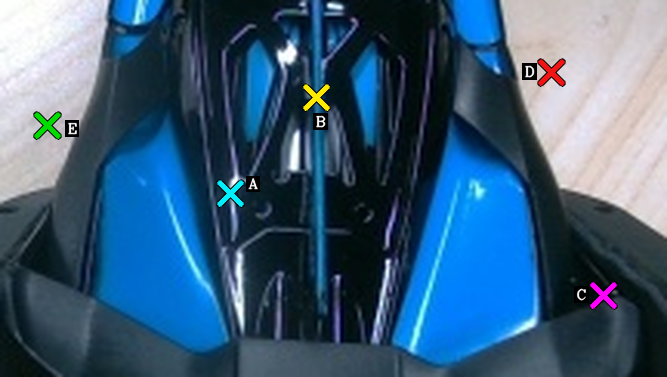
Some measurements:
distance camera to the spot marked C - 78 millimetres
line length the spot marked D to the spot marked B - 74 millimetres
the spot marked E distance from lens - 117 millimetres
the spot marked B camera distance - 80 millimetres
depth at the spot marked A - 74 millimetres
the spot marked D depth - 138 millimetres
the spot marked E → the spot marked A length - 60 millimetres
